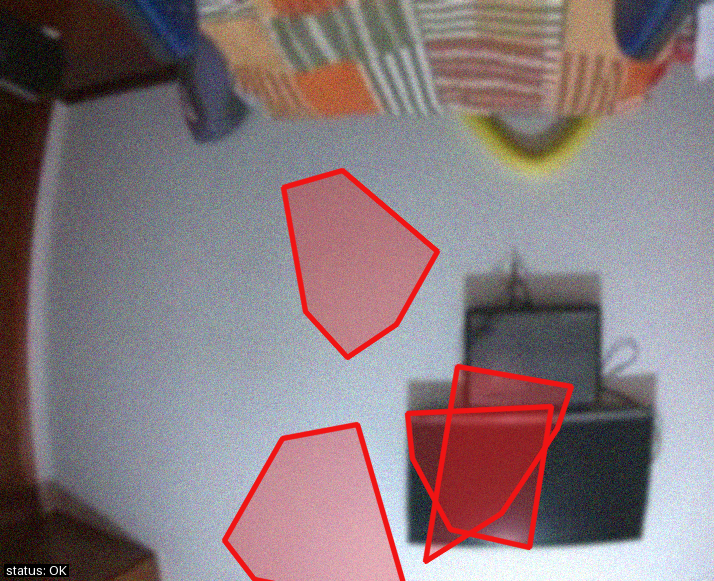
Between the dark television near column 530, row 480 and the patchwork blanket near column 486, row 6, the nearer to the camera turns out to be the patchwork blanket.
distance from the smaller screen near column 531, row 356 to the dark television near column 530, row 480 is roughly 38 cm
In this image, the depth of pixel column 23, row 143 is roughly 186 cm.
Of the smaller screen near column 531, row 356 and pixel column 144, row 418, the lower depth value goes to the smaller screen near column 531, row 356.
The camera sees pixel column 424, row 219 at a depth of 155 cm.
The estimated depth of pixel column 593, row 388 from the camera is 131 cm.
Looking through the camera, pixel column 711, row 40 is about 67 cm away.
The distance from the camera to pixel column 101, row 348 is 193 cm.
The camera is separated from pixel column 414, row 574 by 153 cm.
